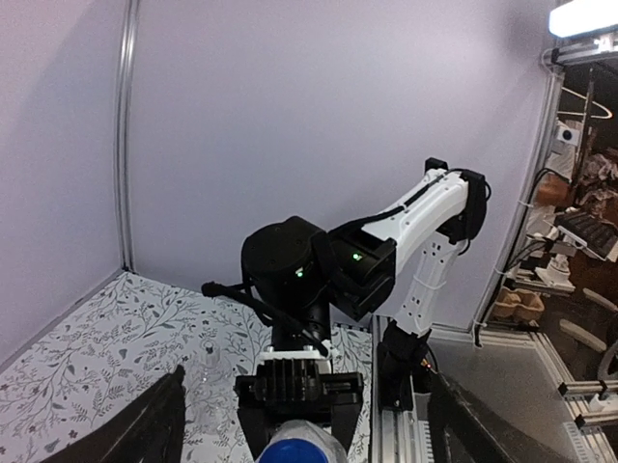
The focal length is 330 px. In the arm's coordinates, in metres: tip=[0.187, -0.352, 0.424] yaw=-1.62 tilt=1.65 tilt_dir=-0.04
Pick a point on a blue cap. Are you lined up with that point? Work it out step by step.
Blue cap: at (294, 451)
Going straight down, the gripper lands at: (288, 460)
Offset right in the image ~ 0.002 m
Offset up in the image ~ 0.005 m
Image right, in the arm's axes = (cos(yaw), sin(yaw)) = (cos(-1.62), sin(-1.62)) = (-0.049, -0.999)
Image up, in the arm's axes = (-sin(yaw), cos(yaw)) = (0.999, -0.049)
Move = offset right * image right + offset up * image up = 0.002 * (-0.049, -0.999) + 0.005 * (0.999, -0.049) = (0.005, -0.002) m
New position = tip + move = (0.187, -0.352) + (0.005, -0.002) = (0.192, -0.354) m
Distance to move = sqrt(0.005**2 + (-0.002)**2) = 0.005 m
Lined up (within 0.02 m)? 0.005 < 0.02, so yes
